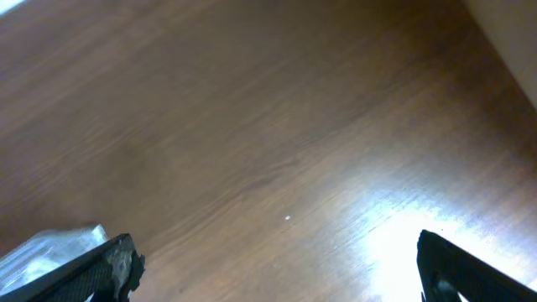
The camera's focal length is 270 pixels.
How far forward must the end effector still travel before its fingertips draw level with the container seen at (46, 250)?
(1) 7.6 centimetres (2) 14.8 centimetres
(2)
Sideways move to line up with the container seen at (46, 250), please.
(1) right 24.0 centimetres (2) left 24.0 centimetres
(2)
